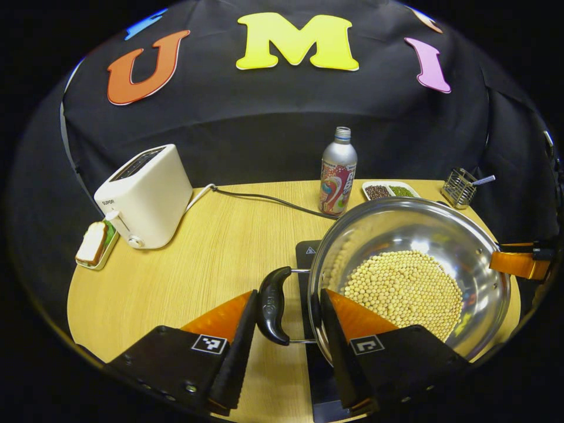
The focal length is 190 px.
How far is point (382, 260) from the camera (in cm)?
21.4
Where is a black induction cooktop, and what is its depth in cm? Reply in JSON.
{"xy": [306, 252], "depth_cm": 28.0}
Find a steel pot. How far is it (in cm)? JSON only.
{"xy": [419, 229], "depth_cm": 21.7}
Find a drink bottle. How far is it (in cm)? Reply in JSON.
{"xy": [338, 173], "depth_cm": 29.4}
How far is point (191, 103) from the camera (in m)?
0.36
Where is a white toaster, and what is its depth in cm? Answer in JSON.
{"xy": [143, 194], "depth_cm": 22.8}
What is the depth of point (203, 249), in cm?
29.5
